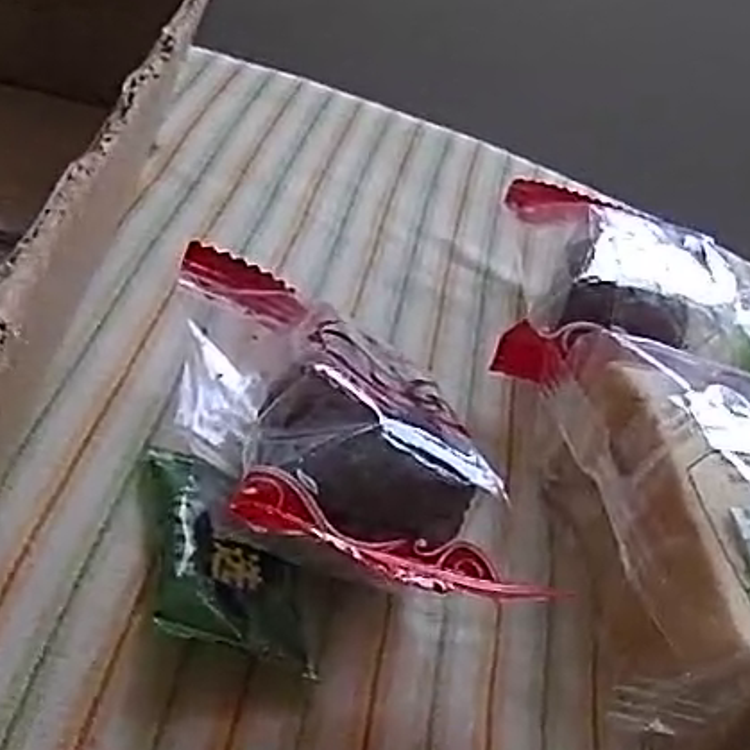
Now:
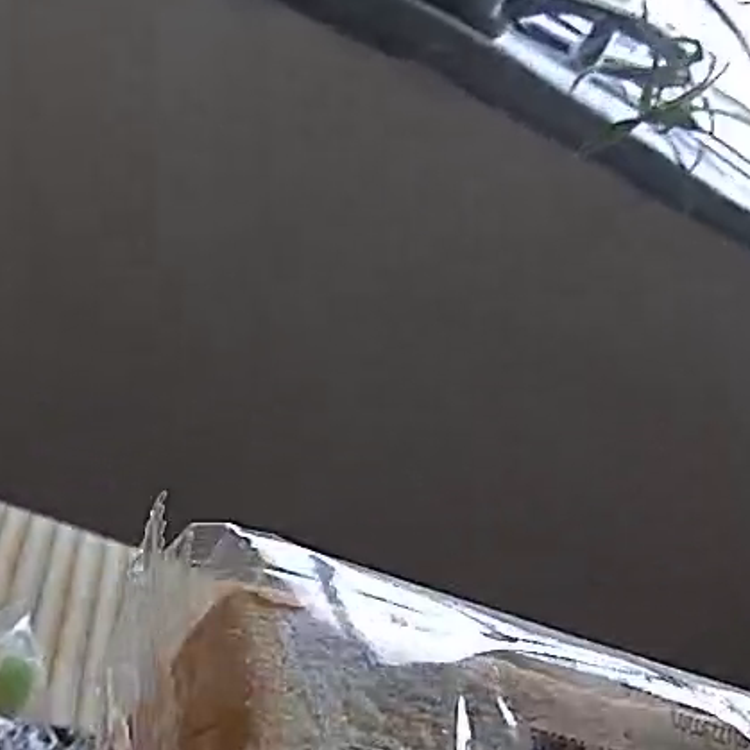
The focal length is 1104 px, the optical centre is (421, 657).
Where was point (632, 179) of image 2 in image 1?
out of view
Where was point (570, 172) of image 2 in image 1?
out of view
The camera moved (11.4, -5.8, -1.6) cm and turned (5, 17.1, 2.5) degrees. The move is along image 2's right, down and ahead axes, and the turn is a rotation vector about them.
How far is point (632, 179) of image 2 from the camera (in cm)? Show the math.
In image 1: out of view, so can't triangulate
Depth ≈ 70.9 cm
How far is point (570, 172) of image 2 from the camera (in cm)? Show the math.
In image 1: out of view, so can't triangulate
Depth ≈ 70.1 cm
